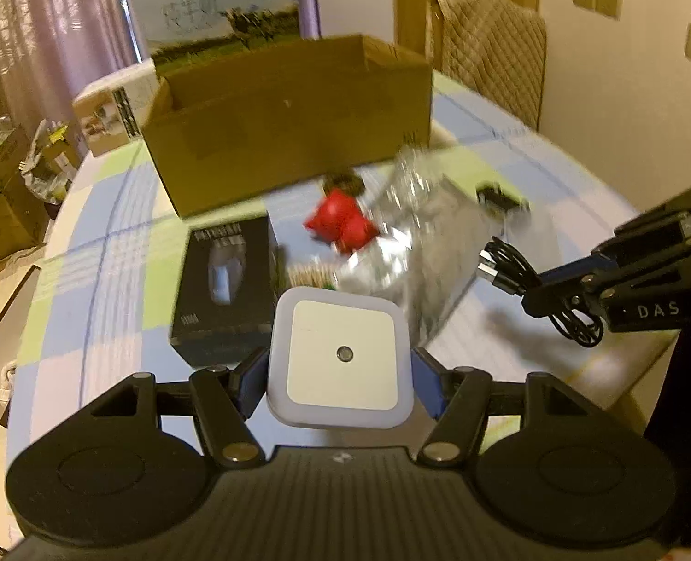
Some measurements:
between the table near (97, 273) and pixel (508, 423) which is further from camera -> the table near (97, 273)
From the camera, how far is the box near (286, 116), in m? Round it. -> 0.33 meters
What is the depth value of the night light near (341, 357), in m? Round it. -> 0.14 meters
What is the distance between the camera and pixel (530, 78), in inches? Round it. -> 32 inches
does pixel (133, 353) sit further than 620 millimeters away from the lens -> no
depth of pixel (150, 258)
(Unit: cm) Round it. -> 34 centimeters
